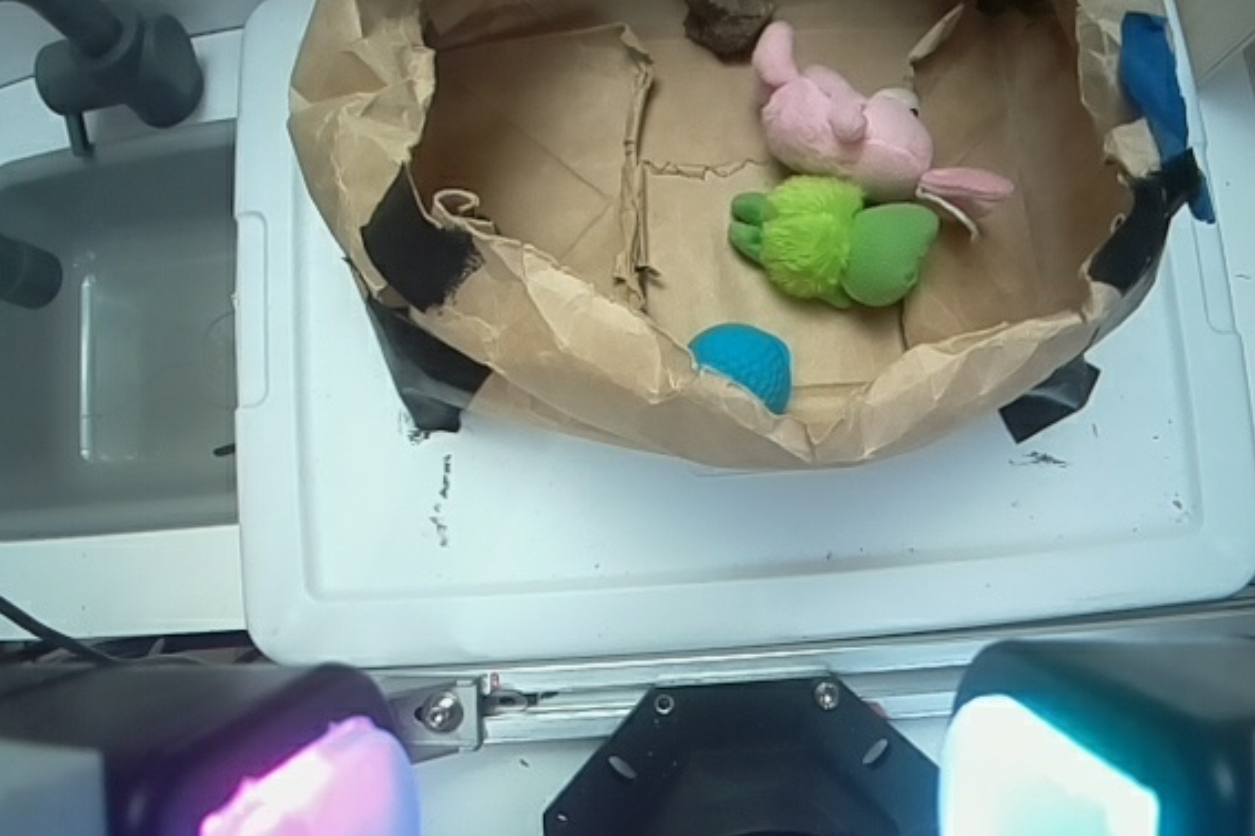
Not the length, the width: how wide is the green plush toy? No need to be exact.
I'd estimate 4 centimetres.
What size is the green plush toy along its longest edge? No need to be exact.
Around 7 centimetres, longest side.
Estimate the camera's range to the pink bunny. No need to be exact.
Maybe 25 centimetres.
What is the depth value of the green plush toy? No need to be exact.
The depth is 26 centimetres.
